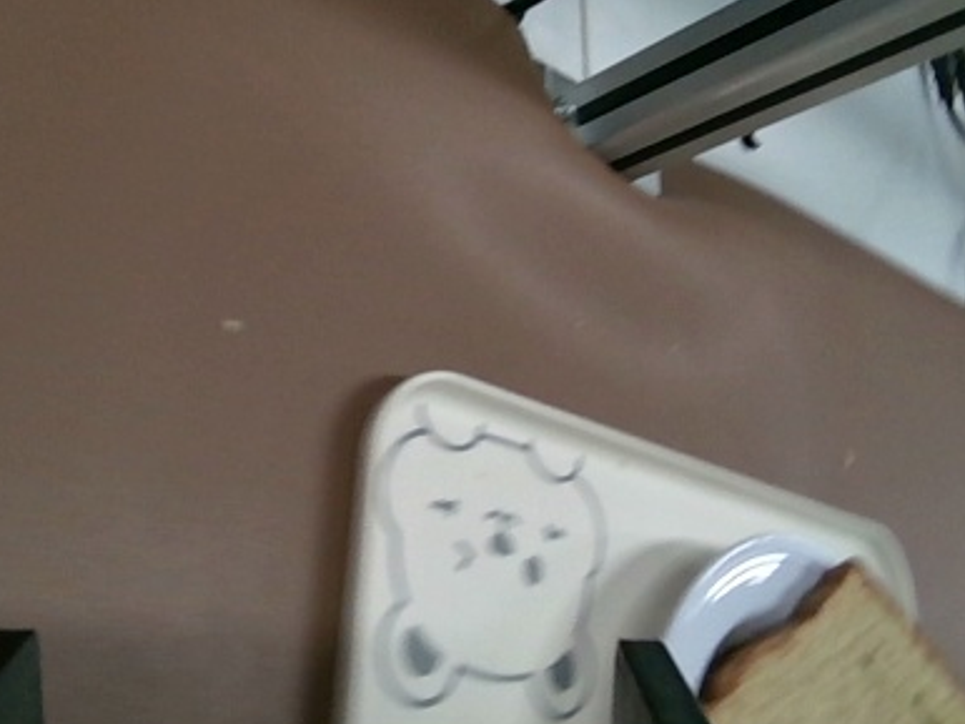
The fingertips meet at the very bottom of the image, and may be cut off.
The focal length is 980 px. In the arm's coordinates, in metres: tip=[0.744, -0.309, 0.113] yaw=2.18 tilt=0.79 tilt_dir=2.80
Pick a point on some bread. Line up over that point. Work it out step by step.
Bread: pixel (843, 692)
Where the gripper would land: (66, 688)
Offset right in the image ≈ 0.304 m
Offset up in the image ≈ -0.008 m
Image right, in the arm's axes = (cos(yaw), sin(yaw)) = (cos(2.18), sin(2.18)) = (-0.572, 0.820)
Image up, in the arm's axes = (-sin(yaw), cos(yaw)) = (-0.820, -0.572)
Move = offset right · image right + offset up · image up = 0.304 · (-0.572, 0.820) + (-0.008) · (-0.820, -0.572) = (-0.167, 0.254) m
Target = tip + move = (0.744, -0.309) + (-0.167, 0.254) = (0.577, -0.055) m
Length of the move = √((-0.167)² + 0.254²) = 0.304 m
Lined up to begin with (within 0.02 m)? 0.304 ≥ 0.02, so no
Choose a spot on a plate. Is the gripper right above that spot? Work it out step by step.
Plate: pixel (748, 592)
Where the gripper would land: (66, 688)
Offset right in the image ≈ 0.268 m
Offset up in the image ≈ 0.031 m
Image right, in the arm's axes = (cos(yaw), sin(yaw)) = (cos(2.18), sin(2.18)) = (-0.572, 0.820)
Image up, in the arm's axes = (-sin(yaw), cos(yaw)) = (-0.820, -0.572)
Move = offset right · image right + offset up · image up = 0.268 · (-0.572, 0.820) + 0.031 · (-0.820, -0.572) = (-0.179, 0.202) m
Target = tip + move = (0.744, -0.309) + (-0.179, 0.202) = (0.565, -0.107) m
Length of the move = √((-0.179)² + 0.202²) = 0.270 m
Lined up (within 0.02 m)? 0.270 ≥ 0.02, so no
